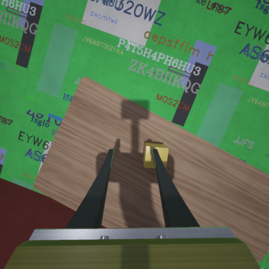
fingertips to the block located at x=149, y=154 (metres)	0.03
